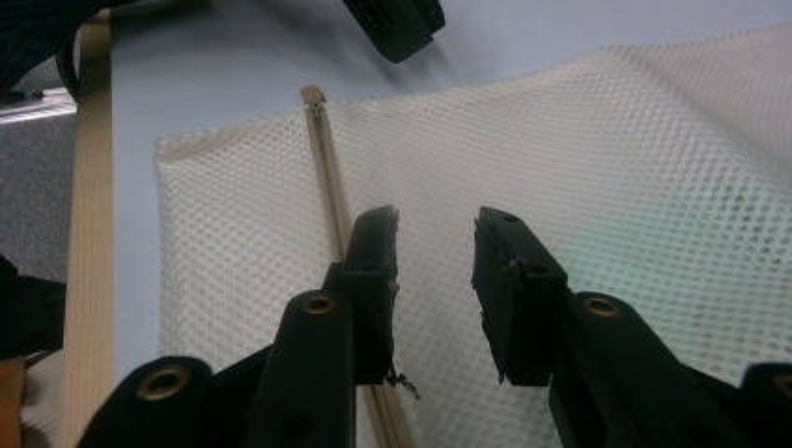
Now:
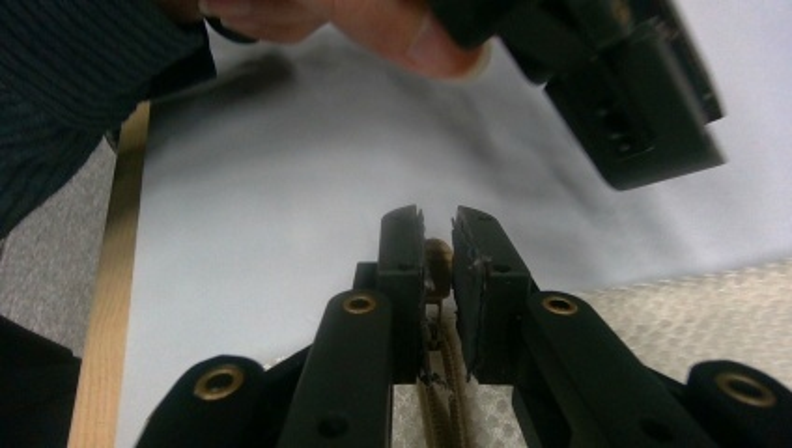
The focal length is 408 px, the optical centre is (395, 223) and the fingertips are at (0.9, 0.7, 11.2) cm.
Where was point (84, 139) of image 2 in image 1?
[70, 19]
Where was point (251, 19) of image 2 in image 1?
out of view
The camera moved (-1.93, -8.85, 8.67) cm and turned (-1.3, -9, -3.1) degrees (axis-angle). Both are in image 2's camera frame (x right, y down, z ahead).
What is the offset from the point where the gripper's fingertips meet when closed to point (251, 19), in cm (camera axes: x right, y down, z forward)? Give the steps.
In image 1: out of view, so can't triangulate
Depth by eye ≈ 12.0 cm
Right of the camera = (x − centre x) × depth ÷ focal length = (251 − 395) × 12.0 ÷ 408 = -4.2 cm
Down from the camera = (y − centre y) × depth ÷ focal length = (19 − 223) × 12.0 ÷ 408 = -6.0 cm
From the fingertips = (right, down, depth) − fingertips = (-4.2, -6.0, 12.0) − (0.9, 0.7, 11.2) = (-5.1, -6.7, 0.8) cm
Is that point where the fingertips would close? no
